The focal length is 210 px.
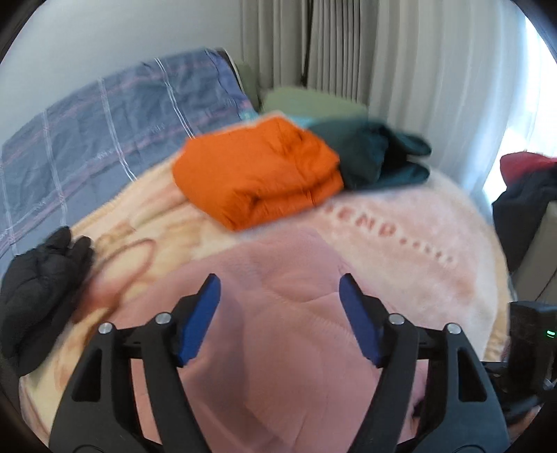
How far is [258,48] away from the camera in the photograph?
1041 millimetres

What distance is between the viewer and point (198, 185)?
33.4cm

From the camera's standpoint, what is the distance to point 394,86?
0.74m

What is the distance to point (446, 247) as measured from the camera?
263mm

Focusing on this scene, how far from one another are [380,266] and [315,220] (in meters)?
0.12

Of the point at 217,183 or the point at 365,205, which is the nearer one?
the point at 217,183

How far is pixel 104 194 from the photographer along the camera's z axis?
1.807ft

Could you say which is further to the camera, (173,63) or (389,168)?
(173,63)

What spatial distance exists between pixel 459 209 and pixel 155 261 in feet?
1.85

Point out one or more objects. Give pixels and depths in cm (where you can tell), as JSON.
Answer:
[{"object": "folded orange jacket", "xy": [258, 181], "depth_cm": 28.3}, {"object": "plaid sheet", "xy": [104, 132], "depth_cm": 58.5}, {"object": "dark green garment", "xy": [376, 157], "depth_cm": 32.0}, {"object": "black glove", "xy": [38, 293]}, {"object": "peach plush blanket", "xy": [435, 251], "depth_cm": 26.1}]

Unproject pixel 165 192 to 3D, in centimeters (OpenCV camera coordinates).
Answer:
(-26.4, -7.0, 44.8)

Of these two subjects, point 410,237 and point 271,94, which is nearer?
point 410,237

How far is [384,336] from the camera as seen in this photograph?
0.214 ft

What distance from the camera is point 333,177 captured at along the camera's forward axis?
343 mm

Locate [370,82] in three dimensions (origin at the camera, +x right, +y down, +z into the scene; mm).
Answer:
(445, -675, 807)

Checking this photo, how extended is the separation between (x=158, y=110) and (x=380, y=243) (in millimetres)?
940

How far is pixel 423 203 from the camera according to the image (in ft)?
1.12
